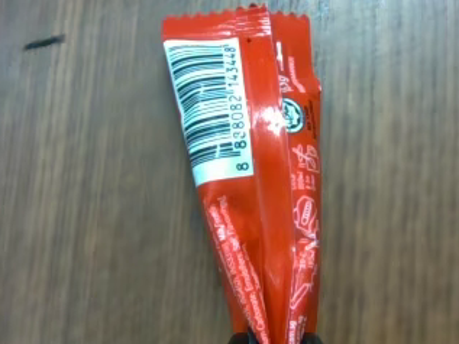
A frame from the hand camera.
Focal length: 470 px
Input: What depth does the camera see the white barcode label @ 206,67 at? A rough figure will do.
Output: 4 inches
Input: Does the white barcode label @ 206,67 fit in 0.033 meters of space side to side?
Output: Yes
